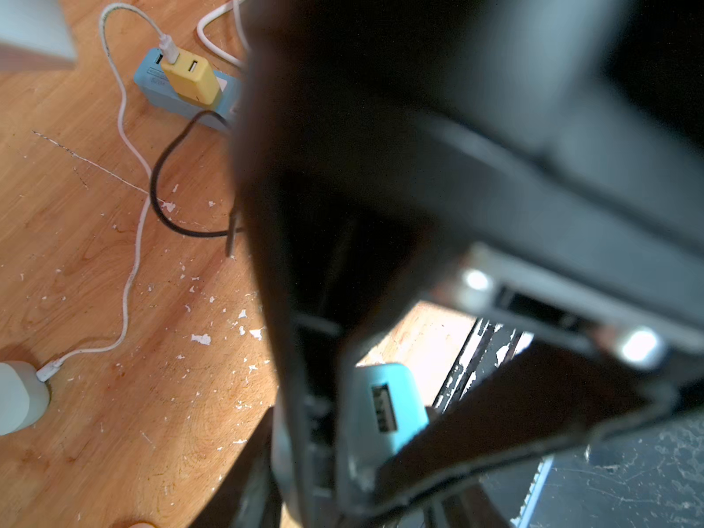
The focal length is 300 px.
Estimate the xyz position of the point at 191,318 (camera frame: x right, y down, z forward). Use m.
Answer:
(-0.165, 0.052, 0.305)

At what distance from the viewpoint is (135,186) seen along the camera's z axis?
326 millimetres

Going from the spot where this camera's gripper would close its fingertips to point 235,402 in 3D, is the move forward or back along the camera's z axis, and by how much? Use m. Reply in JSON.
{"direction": "forward", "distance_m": 0.197}

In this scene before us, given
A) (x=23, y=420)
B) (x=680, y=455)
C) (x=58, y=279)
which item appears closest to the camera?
(x=23, y=420)

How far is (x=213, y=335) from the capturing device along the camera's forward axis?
0.304 metres

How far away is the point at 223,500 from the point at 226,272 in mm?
279

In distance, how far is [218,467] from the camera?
0.926 feet

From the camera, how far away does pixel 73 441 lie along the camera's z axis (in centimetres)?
27.6

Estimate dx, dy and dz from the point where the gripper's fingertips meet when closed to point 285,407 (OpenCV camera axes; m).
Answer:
(-0.011, -0.025, -0.046)

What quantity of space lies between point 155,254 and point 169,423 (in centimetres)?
15.7

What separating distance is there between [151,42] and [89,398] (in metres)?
0.389

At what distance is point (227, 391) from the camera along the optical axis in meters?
0.295

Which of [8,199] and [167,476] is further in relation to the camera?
[8,199]

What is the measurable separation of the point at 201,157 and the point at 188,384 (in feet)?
0.761

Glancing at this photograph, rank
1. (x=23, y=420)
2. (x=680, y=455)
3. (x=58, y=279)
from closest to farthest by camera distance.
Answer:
(x=23, y=420)
(x=58, y=279)
(x=680, y=455)

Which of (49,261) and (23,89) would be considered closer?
(49,261)

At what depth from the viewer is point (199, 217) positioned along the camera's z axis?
1.068 ft

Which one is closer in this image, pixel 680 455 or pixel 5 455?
pixel 5 455

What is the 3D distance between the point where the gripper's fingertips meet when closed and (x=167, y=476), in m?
0.282

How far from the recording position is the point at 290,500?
0.241 feet

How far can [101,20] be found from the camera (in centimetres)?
35.9

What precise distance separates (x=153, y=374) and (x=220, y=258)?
12.2 centimetres

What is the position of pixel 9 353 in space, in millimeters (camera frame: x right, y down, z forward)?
(-328, 80, 284)

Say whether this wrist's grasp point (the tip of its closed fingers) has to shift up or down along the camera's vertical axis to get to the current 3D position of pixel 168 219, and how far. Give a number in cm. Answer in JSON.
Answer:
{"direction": "up", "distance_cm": 9.4}

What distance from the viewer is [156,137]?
33.9cm

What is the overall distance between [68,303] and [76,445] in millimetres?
125

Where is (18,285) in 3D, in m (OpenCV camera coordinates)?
(-0.335, 0.020, 0.296)
